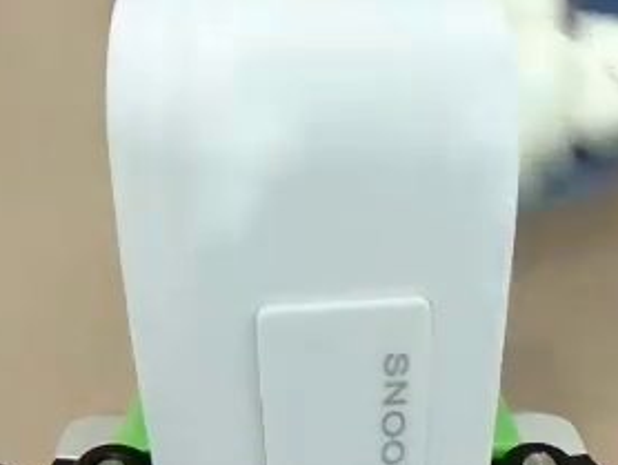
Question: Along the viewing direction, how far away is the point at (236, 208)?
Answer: 8 centimeters

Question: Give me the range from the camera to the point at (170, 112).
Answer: 8 centimeters

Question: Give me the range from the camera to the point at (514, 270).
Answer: 44 centimeters

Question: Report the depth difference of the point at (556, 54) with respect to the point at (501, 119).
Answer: 34 centimeters

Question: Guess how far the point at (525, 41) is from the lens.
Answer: 42 centimeters

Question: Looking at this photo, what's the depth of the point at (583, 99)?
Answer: 43 centimeters

